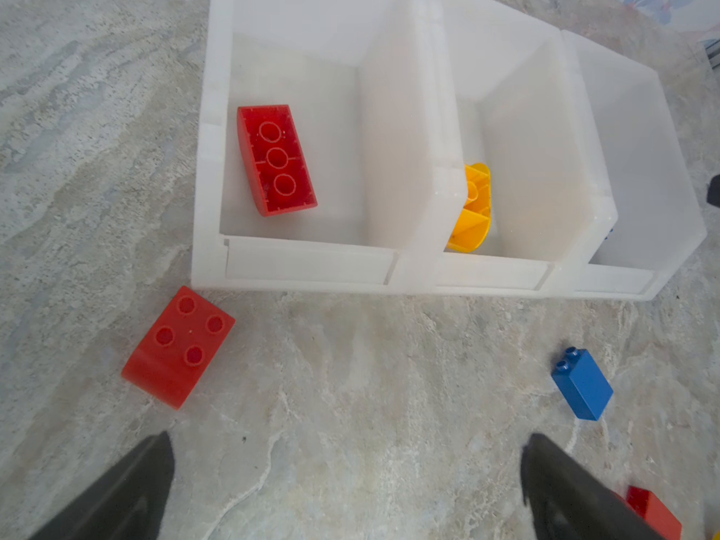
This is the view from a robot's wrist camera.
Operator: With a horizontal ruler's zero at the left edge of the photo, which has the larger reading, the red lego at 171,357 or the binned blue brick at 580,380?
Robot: the binned blue brick
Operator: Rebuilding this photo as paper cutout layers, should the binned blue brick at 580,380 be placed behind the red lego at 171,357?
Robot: yes
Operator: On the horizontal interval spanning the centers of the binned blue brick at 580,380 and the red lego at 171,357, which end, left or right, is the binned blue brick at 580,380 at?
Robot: right
